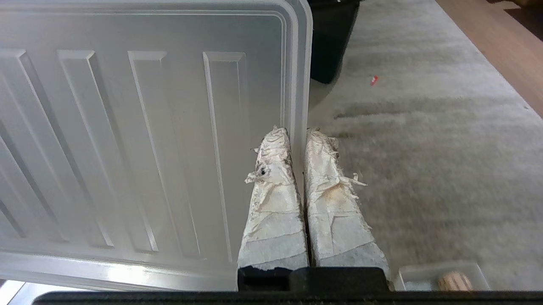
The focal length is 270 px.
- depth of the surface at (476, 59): 1.175m
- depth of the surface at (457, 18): 1.386m
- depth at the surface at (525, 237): 0.708m
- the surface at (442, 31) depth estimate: 1.321m
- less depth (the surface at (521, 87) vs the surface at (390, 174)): The surface at (390, 174)
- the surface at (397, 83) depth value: 1.097m
